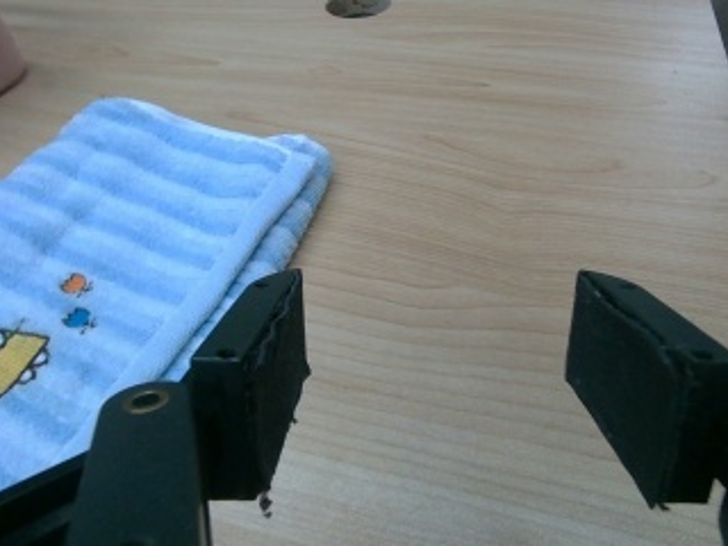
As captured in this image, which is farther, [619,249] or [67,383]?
[619,249]

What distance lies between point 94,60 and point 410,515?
1.168 ft

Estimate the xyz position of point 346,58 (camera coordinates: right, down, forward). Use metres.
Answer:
(-0.010, -0.139, 0.319)

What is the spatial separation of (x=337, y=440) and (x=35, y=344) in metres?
0.11

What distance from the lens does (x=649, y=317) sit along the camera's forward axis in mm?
77

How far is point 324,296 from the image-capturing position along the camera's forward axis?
0.20 metres

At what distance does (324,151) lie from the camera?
23.2cm

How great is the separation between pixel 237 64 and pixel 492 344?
0.834ft

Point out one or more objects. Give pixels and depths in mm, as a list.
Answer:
- towel (85, 262): 199 mm

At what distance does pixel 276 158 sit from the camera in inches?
8.62

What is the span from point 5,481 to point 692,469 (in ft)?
0.58

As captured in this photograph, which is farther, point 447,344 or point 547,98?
point 547,98

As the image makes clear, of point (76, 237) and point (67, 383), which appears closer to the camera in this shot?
point (67, 383)

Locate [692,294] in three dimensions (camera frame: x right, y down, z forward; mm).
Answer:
(126, 8, 180)

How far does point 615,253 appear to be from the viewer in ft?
0.64

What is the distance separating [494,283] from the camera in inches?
7.58

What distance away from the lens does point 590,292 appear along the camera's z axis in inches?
3.54

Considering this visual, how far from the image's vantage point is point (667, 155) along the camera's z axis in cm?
23.1
